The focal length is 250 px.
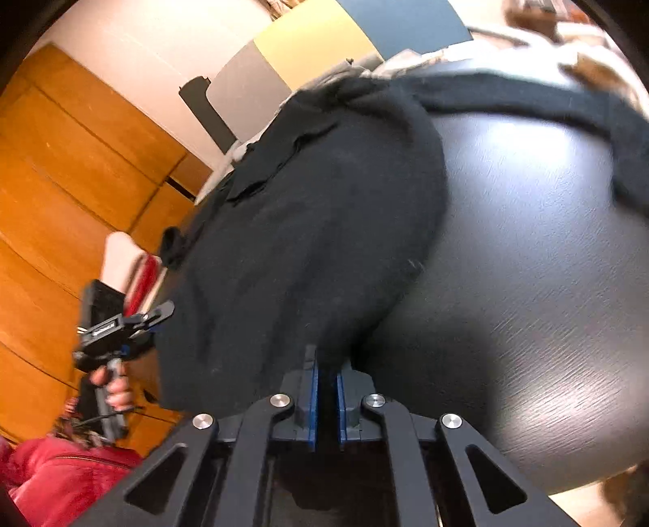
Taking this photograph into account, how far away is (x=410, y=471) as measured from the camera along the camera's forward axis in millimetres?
49
